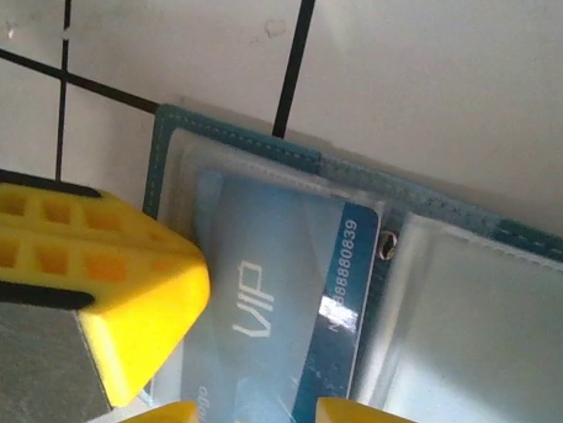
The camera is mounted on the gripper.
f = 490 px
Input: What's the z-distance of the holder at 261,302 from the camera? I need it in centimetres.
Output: 12.8 centimetres.
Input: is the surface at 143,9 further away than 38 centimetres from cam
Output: No.
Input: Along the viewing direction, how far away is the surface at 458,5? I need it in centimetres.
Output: 10.5 centimetres.
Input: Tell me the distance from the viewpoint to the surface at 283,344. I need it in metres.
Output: 0.125 metres.
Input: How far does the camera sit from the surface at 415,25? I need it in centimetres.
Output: 11.0 centimetres.
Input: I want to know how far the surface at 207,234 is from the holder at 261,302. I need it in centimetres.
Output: 2.6 centimetres.
